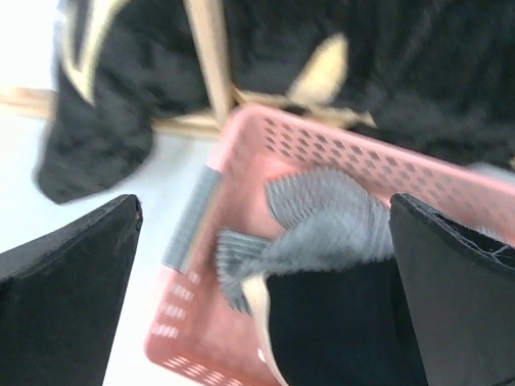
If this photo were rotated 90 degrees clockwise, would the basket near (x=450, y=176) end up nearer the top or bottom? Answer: bottom
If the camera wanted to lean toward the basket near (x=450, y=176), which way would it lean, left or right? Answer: right
